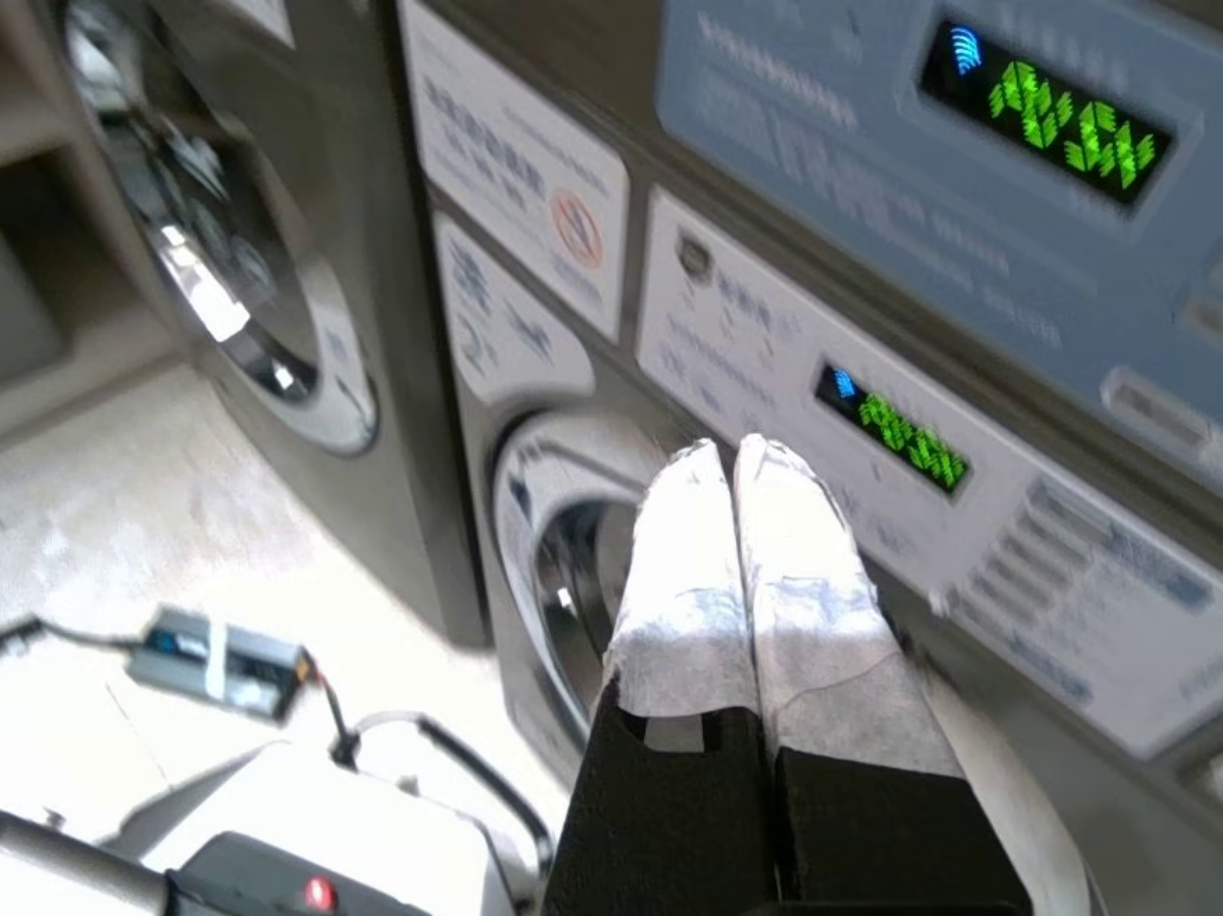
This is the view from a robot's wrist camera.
<question>what is distance of the green display located at <1057, 120> to the camera
In m, please.</question>
<answer>approx. 0.231 m</answer>
<question>What's the span of the green display located at <1057, 120> along its longest direction? In m, please.</question>
<answer>approx. 0.066 m</answer>
